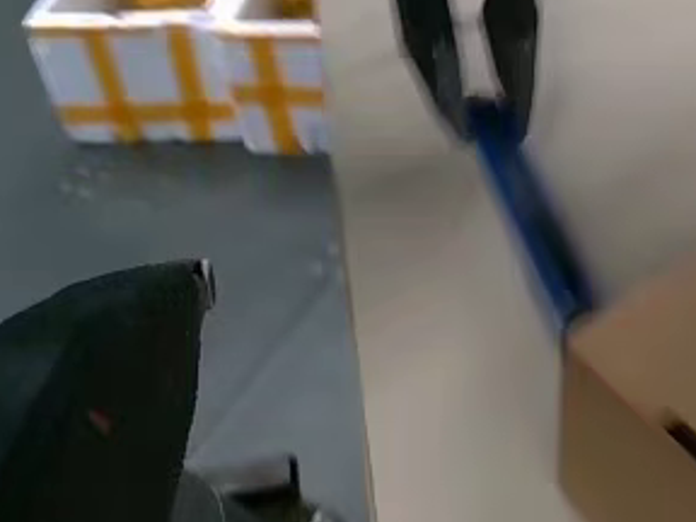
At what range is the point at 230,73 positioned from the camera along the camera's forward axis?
1.25m

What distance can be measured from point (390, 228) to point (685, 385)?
0.16 metres

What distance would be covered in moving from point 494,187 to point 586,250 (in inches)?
1.48

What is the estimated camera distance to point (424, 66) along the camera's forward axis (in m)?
0.31

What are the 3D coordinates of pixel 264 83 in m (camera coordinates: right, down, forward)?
(-0.108, -0.233, 1.247)

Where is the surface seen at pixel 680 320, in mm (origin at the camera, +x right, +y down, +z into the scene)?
(70, 13, 194)

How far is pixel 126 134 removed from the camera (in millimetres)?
1359

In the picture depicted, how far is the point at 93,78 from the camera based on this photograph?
4.245 ft

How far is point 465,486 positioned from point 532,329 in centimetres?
5.7

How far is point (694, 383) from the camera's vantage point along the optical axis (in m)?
0.18

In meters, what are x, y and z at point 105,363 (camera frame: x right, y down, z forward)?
(-0.019, 0.008, 0.077)

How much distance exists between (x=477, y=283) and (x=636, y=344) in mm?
114

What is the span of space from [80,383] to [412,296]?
236 millimetres

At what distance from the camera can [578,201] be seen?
32.0 cm

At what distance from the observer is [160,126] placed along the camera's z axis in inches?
52.65

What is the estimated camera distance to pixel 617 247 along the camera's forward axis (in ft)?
0.99

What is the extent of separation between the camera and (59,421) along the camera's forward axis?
0.229ft
